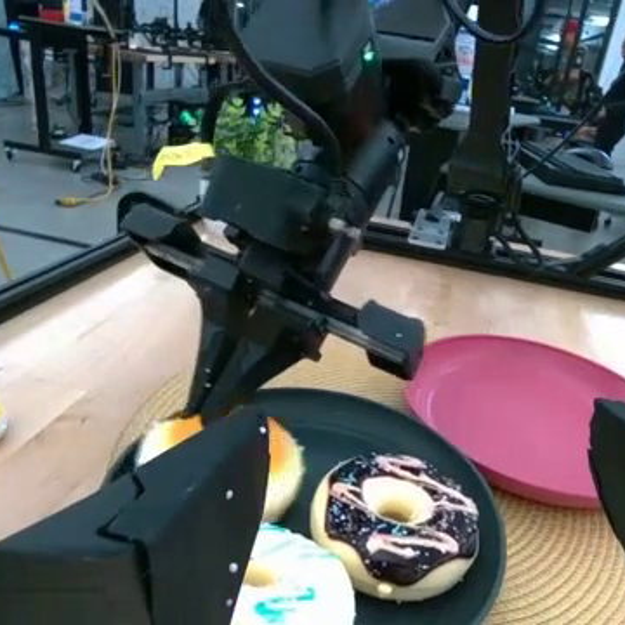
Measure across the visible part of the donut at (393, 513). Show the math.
Real span ≈ 8.0 cm
Edge pixels: (337, 467), (453, 583)
Span in the image = √((453 - 337)² + (583 - 467)²) = 164 px
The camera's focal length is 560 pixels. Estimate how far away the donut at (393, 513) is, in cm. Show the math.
Distance = focal length × real span / span in the image = 560 × 8.0 / 164 = 27.3 cm
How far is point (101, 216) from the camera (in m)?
3.296
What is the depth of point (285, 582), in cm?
22.0
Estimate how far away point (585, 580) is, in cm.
29.2
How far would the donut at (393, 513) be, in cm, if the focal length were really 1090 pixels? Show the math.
Distance = focal length × real span / span in the image = 1090 × 8.0 / 164 = 53.2 cm
